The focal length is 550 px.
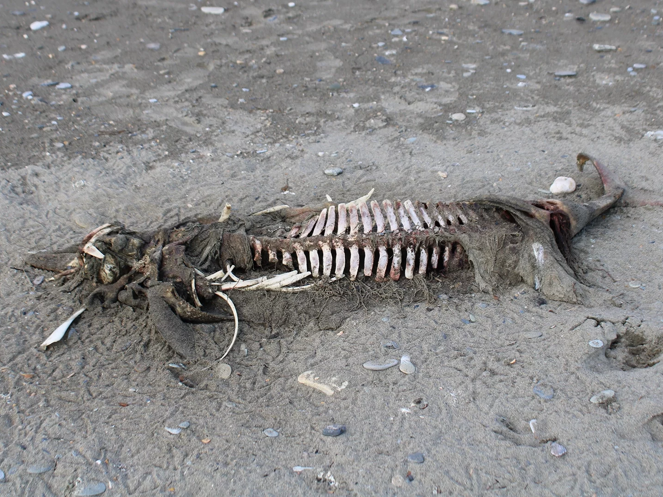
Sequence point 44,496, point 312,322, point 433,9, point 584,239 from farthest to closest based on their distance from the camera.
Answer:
point 433,9 > point 584,239 > point 312,322 > point 44,496

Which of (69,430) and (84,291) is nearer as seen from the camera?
(69,430)

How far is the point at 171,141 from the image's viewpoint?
4.94 metres

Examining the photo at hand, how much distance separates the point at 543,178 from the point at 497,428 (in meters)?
2.58

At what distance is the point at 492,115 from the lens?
5167 mm

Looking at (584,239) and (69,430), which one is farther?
(584,239)

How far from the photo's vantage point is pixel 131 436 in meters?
2.49

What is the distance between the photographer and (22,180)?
4462 millimetres

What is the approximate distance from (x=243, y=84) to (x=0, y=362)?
12.2 feet

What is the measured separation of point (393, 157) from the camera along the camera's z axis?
4.71 metres

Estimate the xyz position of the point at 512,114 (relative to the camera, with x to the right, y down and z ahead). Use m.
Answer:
(1.73, -1.27, 5.16)

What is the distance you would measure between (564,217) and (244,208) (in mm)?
2281

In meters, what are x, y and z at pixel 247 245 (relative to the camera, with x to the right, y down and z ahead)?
(-0.52, -0.02, 3.43)

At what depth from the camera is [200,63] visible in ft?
19.8

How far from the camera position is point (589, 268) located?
3491mm

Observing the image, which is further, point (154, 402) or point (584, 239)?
point (584, 239)

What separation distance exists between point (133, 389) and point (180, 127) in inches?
118

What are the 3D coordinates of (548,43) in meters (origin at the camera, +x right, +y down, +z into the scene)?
(2.50, -2.37, 6.22)

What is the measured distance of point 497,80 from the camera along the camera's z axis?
5653 mm

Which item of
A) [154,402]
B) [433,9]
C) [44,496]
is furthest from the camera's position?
[433,9]

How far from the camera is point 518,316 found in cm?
312

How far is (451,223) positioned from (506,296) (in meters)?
0.58

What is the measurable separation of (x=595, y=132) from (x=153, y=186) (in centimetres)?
387
